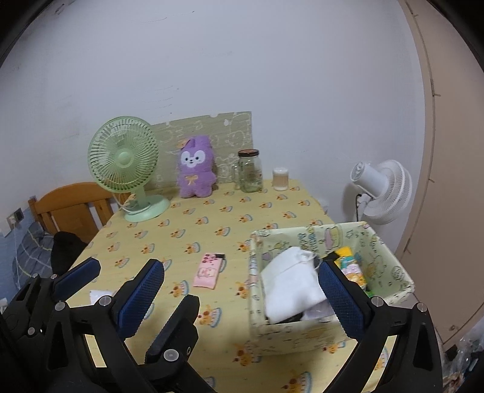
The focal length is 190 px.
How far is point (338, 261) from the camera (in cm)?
22.9
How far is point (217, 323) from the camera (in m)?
0.24
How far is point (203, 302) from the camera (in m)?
0.27
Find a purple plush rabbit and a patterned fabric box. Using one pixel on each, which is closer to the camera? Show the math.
Purple plush rabbit: pixel (197, 168), depth ≈ 61.5 cm
Patterned fabric box: pixel (393, 266), depth ≈ 17.5 cm
Depths: 17.5 < 61.5
Closer: patterned fabric box
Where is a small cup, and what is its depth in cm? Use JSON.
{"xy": [280, 179], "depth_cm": 62.9}
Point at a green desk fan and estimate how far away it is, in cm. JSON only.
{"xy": [125, 162], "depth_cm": 41.0}
